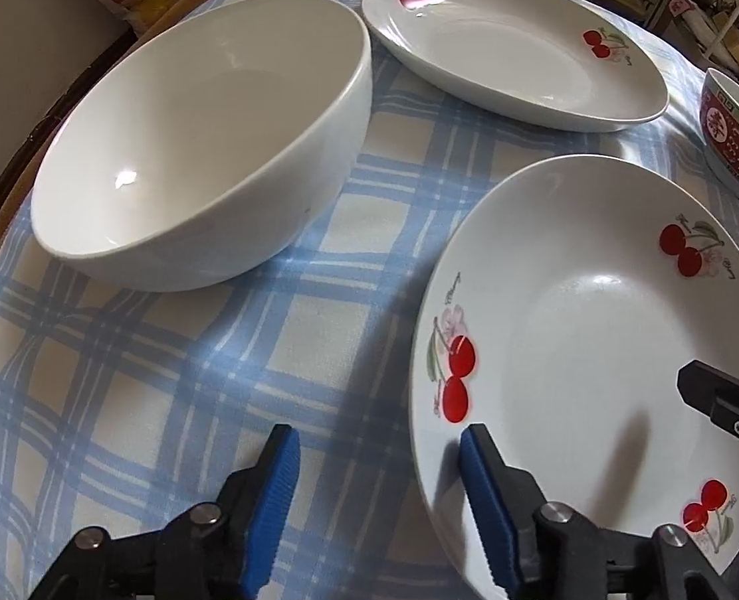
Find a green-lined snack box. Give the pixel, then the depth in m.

no green-lined snack box visible

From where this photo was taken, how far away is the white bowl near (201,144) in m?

0.16

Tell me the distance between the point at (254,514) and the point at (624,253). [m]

0.17

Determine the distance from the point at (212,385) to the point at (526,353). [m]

0.11

